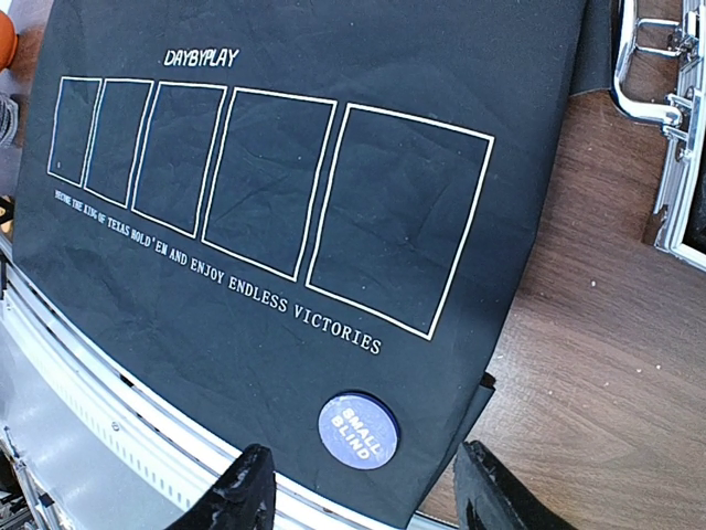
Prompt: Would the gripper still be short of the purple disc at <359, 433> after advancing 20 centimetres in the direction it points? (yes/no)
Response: no

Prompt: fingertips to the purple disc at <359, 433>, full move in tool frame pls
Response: left 0.1 centimetres / down 7.5 centimetres / forward 7.7 centimetres

